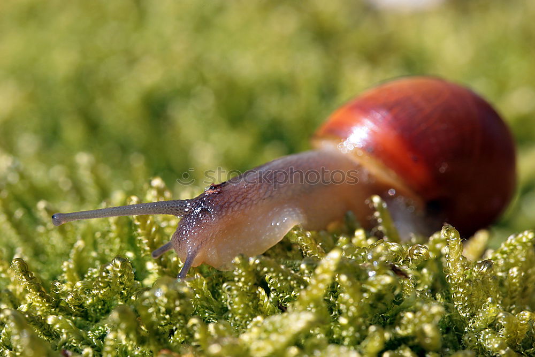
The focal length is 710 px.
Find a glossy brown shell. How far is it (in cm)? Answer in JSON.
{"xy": [434, 146], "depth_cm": 6.8}
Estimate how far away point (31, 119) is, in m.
0.089
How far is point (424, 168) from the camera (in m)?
0.069
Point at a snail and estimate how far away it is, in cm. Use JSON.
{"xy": [353, 166], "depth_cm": 7.1}
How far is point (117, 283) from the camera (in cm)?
5.3
